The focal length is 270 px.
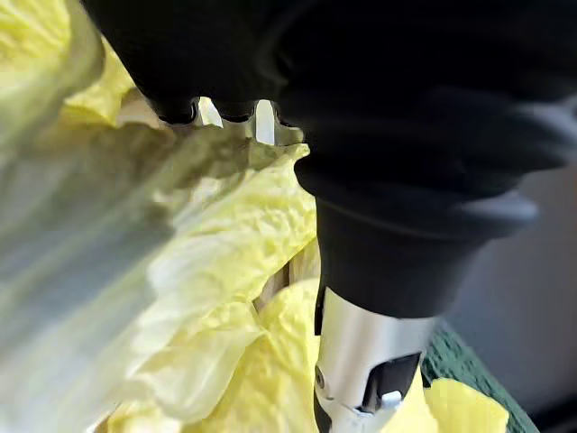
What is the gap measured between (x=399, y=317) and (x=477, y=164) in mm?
35

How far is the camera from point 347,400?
0.07 metres

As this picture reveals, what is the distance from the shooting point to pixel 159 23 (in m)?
0.06

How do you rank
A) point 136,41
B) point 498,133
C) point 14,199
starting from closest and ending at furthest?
point 498,133
point 136,41
point 14,199

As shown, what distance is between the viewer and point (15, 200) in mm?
100

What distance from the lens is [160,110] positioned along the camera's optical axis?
111mm

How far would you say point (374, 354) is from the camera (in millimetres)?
66

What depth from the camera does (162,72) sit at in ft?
0.27

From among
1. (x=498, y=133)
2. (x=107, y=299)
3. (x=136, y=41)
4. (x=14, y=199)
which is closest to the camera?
(x=498, y=133)

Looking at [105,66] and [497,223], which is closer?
[497,223]

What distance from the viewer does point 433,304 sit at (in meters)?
0.06

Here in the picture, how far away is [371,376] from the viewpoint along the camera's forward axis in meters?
0.07

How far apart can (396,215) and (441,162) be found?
0.47 inches

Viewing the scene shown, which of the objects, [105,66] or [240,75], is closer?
[240,75]

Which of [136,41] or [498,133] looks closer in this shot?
[498,133]

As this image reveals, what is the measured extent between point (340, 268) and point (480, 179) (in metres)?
0.03

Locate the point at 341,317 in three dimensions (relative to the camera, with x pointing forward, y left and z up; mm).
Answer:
(64, -11, -22)

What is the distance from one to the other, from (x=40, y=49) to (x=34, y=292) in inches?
4.23

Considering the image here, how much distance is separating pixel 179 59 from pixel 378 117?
0.191 ft

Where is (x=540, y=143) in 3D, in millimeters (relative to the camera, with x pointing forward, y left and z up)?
(46, -42, 14)

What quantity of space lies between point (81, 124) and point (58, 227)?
66 mm

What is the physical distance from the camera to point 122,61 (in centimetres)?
8.1

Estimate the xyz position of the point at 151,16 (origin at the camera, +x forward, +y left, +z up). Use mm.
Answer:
(59, 31, 46)
